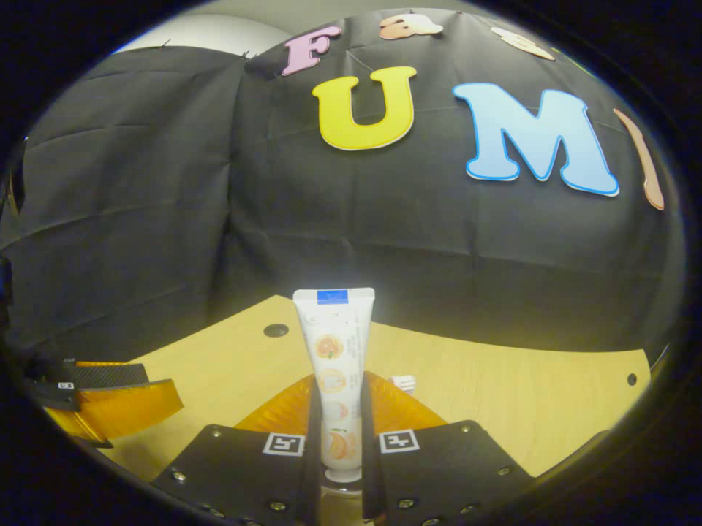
**Question:** How far away does the point at (x=446, y=356) sit from the point where this was shot in meters?
**Answer:** ~0.377 metres

**Question:** Estimate depth: the point at (x=289, y=95). In meters, please.
**Answer:** ~0.580 metres

**Question:** Find the depth of the point at (x=426, y=205). In meters, please.
**Answer:** ~0.484 metres

**Question:** Which is nearest the camera out of the point at (x=206, y=341) and the point at (x=273, y=196)?
**Answer:** The point at (x=206, y=341)

**Question:** How far from the camera would you say the point at (x=269, y=368) is in meters?
**Answer:** ~0.336 metres

**Question:** Give me the range from the camera to the point at (x=535, y=283). In meters, please.
**Answer:** ~0.375 metres

